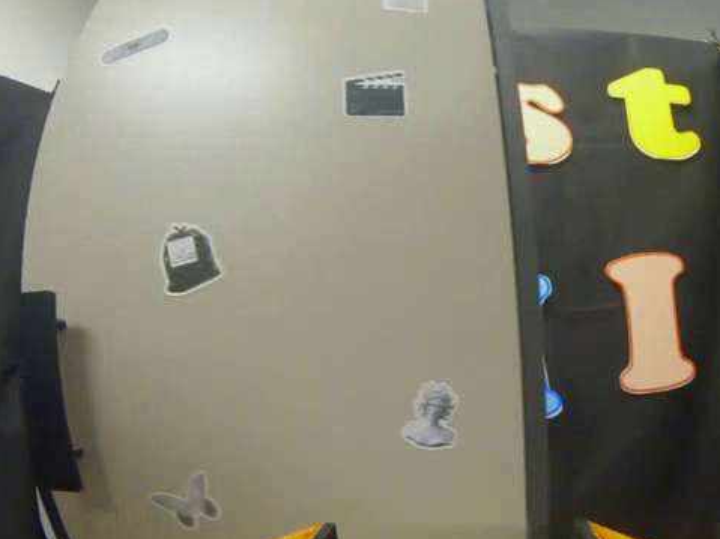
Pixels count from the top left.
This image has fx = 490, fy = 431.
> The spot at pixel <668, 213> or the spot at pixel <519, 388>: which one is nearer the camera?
The spot at pixel <519, 388>.
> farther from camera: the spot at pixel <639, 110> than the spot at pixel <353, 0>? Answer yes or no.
Yes.
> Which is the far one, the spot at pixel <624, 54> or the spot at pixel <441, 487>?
The spot at pixel <624, 54>.
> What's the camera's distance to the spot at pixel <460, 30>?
0.328 metres.
